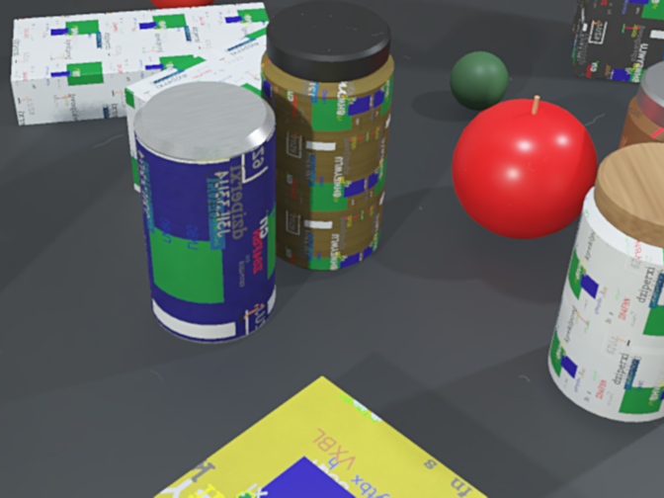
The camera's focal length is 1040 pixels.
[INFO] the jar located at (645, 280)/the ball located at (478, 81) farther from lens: ball
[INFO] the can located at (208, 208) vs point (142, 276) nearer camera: can located at (208, 208)
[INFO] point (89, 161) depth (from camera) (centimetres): 66.3
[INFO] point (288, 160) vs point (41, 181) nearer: point (288, 160)
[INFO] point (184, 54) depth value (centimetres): 70.2
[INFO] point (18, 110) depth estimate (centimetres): 68.4
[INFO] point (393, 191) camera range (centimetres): 64.9
